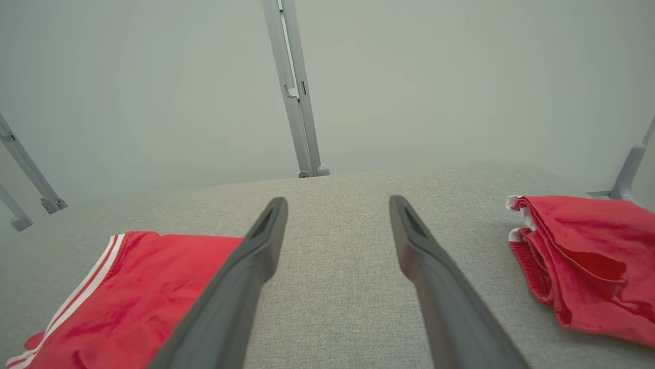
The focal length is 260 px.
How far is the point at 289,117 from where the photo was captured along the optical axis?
2.444 feet

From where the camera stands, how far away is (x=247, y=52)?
66.6 cm

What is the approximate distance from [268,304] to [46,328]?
0.27 metres

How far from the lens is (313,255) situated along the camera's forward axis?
0.31m

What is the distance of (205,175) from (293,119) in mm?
367

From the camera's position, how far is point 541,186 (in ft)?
1.28

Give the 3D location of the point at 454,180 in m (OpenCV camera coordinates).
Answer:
(0.212, -0.007, 0.429)

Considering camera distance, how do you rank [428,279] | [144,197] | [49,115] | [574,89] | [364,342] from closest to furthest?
1. [428,279]
2. [364,342]
3. [144,197]
4. [574,89]
5. [49,115]

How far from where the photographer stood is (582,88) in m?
0.64

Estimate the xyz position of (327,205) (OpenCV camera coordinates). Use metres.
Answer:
(-0.001, 0.032, 0.403)

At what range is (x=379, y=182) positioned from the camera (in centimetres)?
45.3

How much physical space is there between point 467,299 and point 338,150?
744mm

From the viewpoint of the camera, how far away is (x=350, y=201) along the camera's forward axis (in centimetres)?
40.3

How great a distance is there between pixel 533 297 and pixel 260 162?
738 millimetres

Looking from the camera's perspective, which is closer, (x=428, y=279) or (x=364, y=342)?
(x=428, y=279)

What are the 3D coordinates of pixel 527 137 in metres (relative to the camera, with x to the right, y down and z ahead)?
(0.571, -0.134, 0.719)

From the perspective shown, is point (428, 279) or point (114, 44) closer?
point (428, 279)

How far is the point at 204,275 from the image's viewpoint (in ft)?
0.85

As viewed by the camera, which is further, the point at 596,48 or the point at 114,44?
the point at 114,44

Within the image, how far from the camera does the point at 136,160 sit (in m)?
0.85

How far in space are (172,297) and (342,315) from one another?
16.6 centimetres

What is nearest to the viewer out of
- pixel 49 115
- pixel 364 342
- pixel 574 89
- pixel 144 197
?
pixel 364 342

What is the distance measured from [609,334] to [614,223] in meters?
0.09
